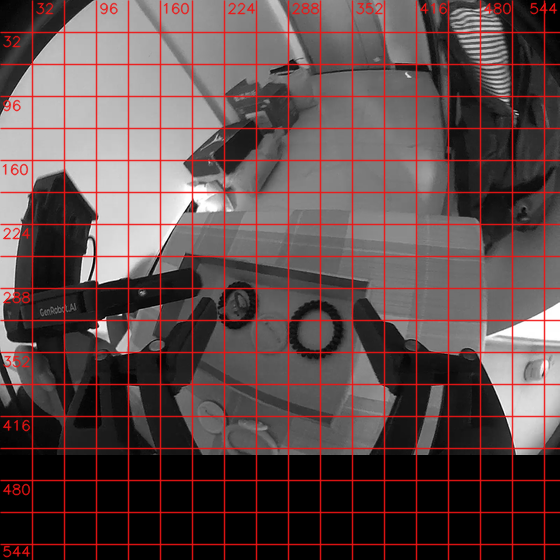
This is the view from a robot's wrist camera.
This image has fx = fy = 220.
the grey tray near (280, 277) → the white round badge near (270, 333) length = 62 mm
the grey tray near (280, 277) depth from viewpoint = 176 mm
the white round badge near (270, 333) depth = 194 mm
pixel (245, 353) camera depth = 193 mm
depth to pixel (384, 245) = 198 mm
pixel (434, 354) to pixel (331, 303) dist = 123 mm
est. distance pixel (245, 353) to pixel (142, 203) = 943 mm
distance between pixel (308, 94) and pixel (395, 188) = 963 mm
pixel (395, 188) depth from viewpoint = 736 mm
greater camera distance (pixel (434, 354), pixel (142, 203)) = pixel (142, 203)
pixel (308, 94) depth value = 1210 mm
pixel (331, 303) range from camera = 185 mm
